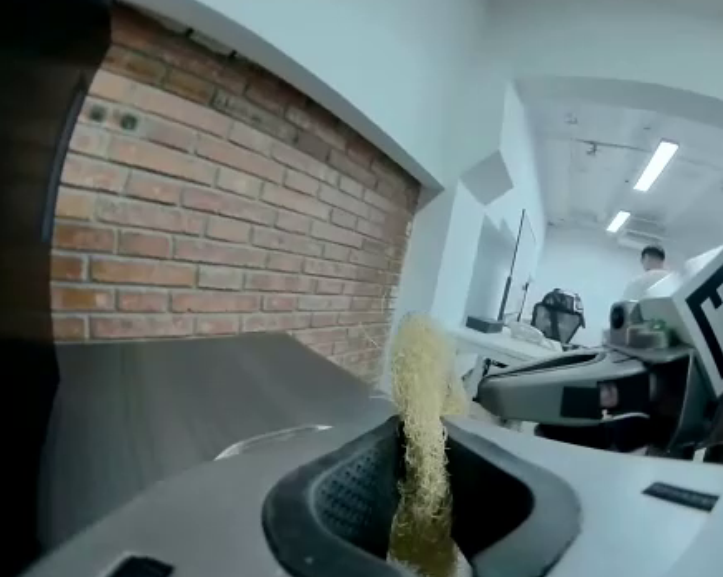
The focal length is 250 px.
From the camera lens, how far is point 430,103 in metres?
0.844

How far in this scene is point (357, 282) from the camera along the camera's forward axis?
987 millimetres

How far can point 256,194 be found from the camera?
640mm

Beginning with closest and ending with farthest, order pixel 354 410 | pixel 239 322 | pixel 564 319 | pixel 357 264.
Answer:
pixel 354 410, pixel 239 322, pixel 357 264, pixel 564 319

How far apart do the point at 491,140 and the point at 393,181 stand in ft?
1.594

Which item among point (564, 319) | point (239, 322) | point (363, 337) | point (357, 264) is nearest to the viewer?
point (239, 322)

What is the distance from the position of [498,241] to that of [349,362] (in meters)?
1.577

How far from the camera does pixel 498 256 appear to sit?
6.250 ft

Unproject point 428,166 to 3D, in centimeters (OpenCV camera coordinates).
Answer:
(25.8, -50.0, 93.3)

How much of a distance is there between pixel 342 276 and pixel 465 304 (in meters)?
0.808

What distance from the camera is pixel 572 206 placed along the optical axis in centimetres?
364.4

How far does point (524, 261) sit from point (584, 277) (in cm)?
299.4

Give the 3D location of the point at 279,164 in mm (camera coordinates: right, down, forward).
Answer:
(-236, -339, 661)

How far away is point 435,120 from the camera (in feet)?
2.937

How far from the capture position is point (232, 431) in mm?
320

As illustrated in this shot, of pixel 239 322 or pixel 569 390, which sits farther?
pixel 239 322

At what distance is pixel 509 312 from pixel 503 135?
5.309ft

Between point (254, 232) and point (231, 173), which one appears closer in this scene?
point (231, 173)

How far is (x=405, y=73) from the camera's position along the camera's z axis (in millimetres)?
704

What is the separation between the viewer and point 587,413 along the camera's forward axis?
97mm

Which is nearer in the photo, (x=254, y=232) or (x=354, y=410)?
(x=354, y=410)

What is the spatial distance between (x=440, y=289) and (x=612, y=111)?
280.1 cm

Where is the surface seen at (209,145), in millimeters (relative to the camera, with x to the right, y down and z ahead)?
(-367, -330, 521)
